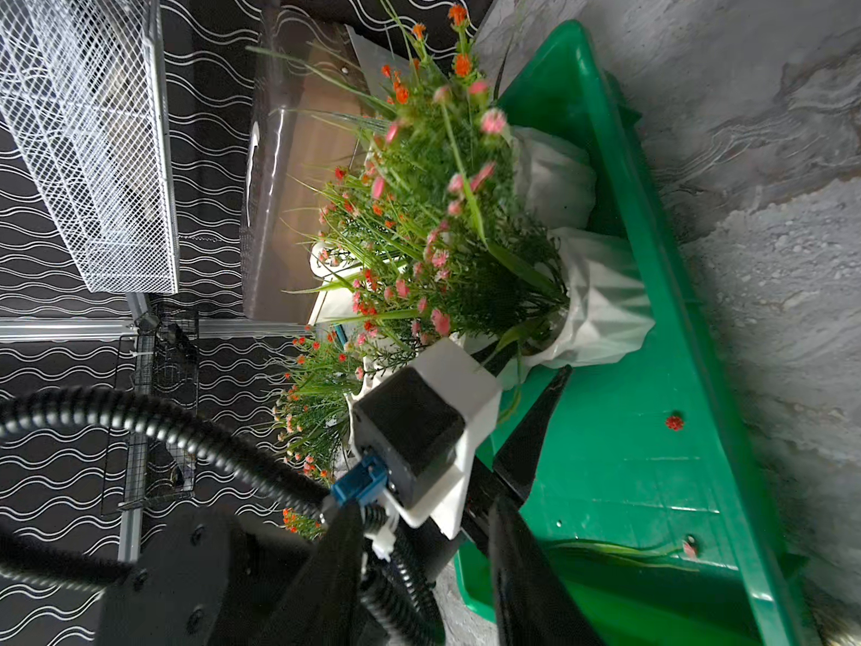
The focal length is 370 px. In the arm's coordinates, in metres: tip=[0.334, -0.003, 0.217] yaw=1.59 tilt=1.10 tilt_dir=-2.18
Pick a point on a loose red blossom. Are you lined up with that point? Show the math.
Loose red blossom: pixel (675, 424)
Where the gripper would land, going straight down: (737, 434)
Gap right in the image ≈ -0.034 m
Gap up in the image ≈ -0.001 m
Image right, in the arm's axes = (cos(yaw), sin(yaw)) = (cos(1.59), sin(1.59)) = (-0.019, 1.000)
Image up, in the arm's axes = (-sin(yaw), cos(yaw)) = (-1.000, -0.019)
Move = gap right × image right + gap up × image up = -0.034 × (-0.019, 1.000) + (-0.001) × (-1.000, -0.019) = (0.002, -0.034) m
Target = tip + move = (0.334, -0.003) + (0.002, -0.034) = (0.336, -0.037) m
Distance to move = √(0.002² + (-0.034)²) = 0.034 m
Lined up (within 0.02 m)? 0.034 ≥ 0.02, so no
